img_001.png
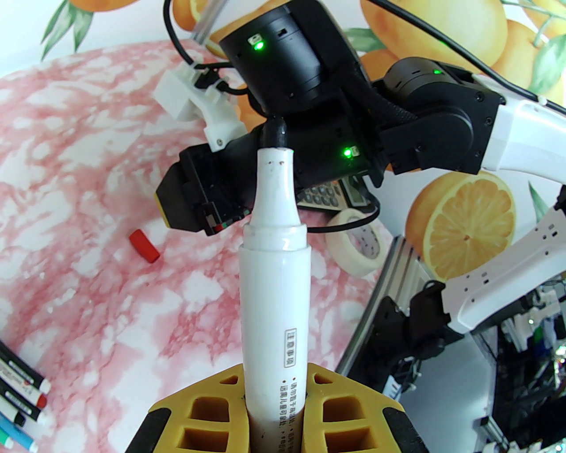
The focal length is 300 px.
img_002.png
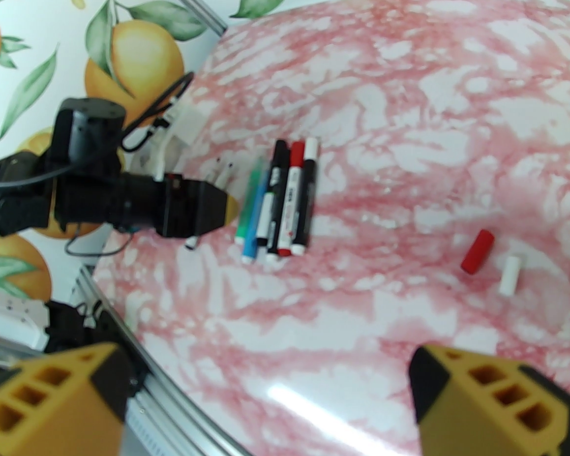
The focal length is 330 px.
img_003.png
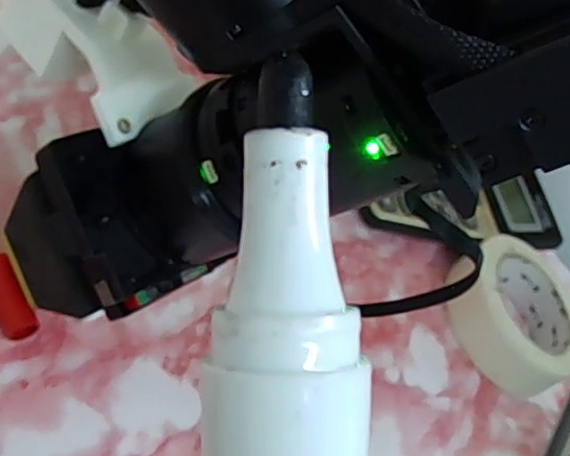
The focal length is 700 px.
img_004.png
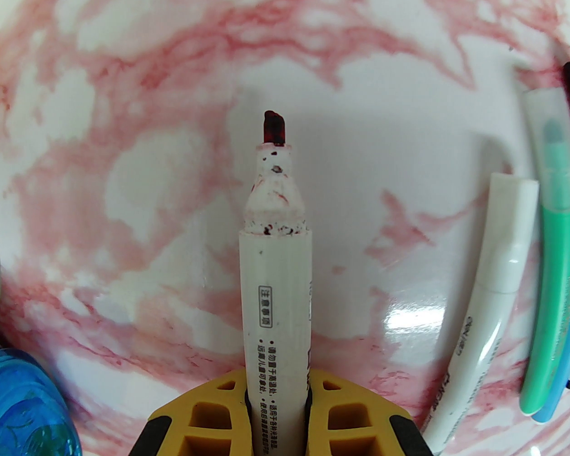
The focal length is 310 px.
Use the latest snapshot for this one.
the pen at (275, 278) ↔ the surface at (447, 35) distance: 0.079 meters
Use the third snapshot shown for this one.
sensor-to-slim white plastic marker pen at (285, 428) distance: 0.054 meters
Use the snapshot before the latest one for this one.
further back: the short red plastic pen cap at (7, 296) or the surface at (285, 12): The short red plastic pen cap at (7, 296)
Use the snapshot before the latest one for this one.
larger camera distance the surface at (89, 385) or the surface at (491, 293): The surface at (491, 293)
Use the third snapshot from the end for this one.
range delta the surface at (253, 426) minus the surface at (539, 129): 0.067 meters
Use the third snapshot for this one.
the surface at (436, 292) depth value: 0.451 meters
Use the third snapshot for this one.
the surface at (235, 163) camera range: 0.217 meters
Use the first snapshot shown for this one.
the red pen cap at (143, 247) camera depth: 0.296 meters
